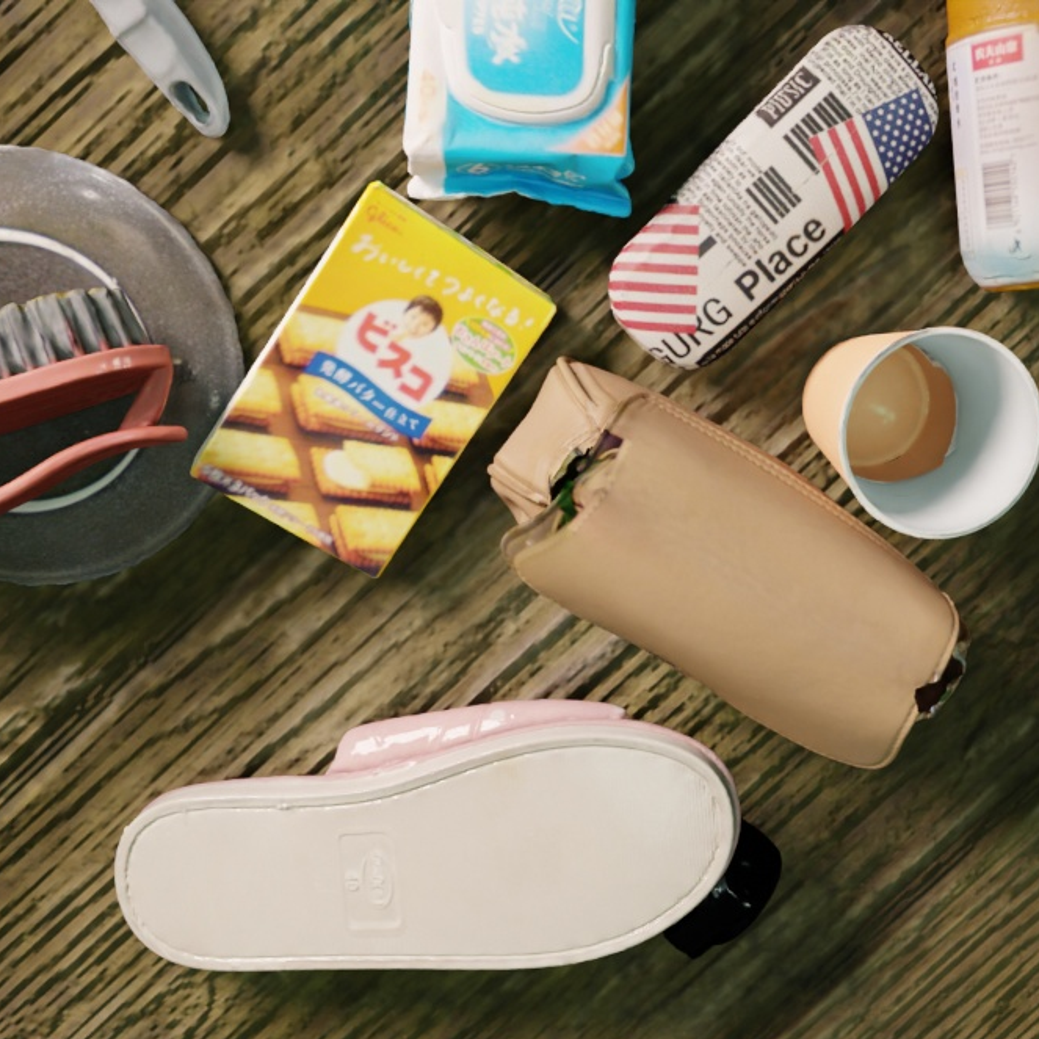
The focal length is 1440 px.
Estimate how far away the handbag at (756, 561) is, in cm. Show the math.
Edge pixels: (508, 437), (945, 698)
Actual span ≈ 20.4 cm
Span in pixels = √((945 - 508)² + (698 - 437)²) = 509 px
Depth = focal length · actual span / span in pixels = 1440 · 20.4 / 509 = 57.7 cm
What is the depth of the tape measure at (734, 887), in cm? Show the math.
Edge pixels: (771, 839), (687, 957)
Actual span ≈ 6.5 cm
Span in pixels = √((771 - 687)² + (957 - 839)²) = 145 px
Depth = focal length · actual span / span in pixels = 1440 · 6.5 / 145 = 64.6 cm
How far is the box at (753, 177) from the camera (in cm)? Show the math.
Edge pixels: (911, 54), (635, 342)
Actual span ≈ 16.7 cm
Span in pixels = √((911 - 635)² + (342 - 54)²) = 399 px
Depth = focal length · actual span / span in pixels = 1440 · 16.7 / 399 = 60.3 cm
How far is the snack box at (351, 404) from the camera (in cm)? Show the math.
Edge pixels: (466, 239), (278, 526)
Actual span ≈ 14.1 cm
Span in pixels = √((466 - 278)² + (526 - 239)²) = 343 px
Depth = focal length · actual span / span in pixels = 1440 · 14.1 / 343 = 59.2 cm
